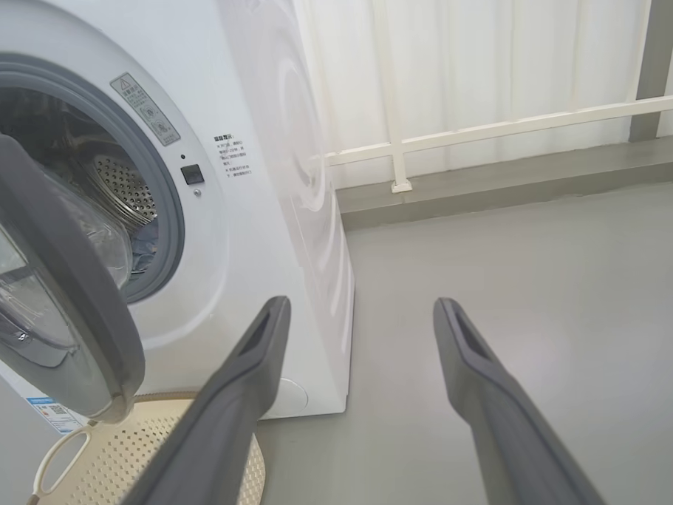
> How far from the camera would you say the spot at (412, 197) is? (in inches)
51.1 inches
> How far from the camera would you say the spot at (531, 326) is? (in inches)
28.7 inches
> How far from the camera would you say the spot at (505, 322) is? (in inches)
29.7 inches
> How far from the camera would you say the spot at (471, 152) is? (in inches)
55.7 inches
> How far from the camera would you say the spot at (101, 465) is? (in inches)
22.0 inches
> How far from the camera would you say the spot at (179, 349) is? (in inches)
22.0 inches
